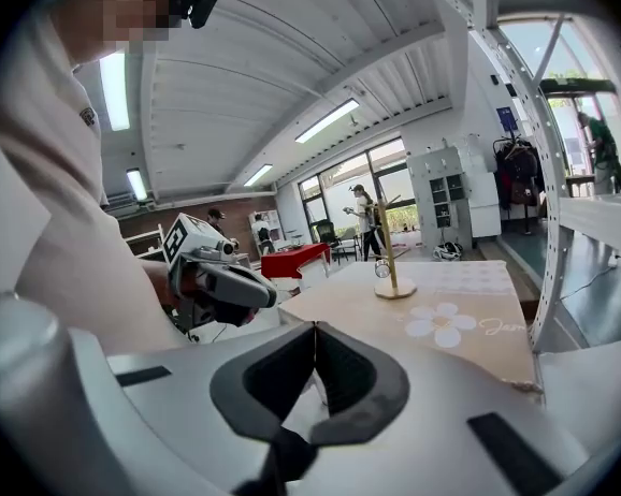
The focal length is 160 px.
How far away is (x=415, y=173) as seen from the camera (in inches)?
98.71

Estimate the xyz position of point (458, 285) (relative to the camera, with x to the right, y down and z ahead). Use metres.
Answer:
(0.510, 0.133, 0.436)

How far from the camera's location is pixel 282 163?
4.295 meters

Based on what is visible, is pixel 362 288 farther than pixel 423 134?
No

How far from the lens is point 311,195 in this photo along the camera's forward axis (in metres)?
5.319

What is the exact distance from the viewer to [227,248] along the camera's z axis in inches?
9.33

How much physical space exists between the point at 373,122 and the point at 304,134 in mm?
1810

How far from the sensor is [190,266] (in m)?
0.183

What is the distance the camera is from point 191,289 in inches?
7.38

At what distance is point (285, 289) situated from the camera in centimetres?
302.5

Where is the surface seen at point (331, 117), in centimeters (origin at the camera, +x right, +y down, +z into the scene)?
(29.0, -192.3, 199.0)

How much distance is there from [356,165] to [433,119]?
7.224 feet

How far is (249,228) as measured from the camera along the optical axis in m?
5.311

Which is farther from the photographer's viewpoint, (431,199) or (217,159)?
(217,159)

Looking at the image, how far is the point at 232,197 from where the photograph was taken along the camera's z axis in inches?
188.10

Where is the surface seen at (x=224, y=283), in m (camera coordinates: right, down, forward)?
(-0.095, 0.040, 0.167)

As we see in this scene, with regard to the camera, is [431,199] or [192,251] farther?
[431,199]

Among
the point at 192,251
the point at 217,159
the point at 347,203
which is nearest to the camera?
the point at 192,251

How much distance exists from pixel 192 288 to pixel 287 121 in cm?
291.9

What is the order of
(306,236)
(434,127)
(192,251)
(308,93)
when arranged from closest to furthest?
(192,251) → (308,93) → (434,127) → (306,236)

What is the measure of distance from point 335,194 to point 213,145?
3426 millimetres

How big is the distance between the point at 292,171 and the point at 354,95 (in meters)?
3.384

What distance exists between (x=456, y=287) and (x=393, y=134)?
12.921 feet
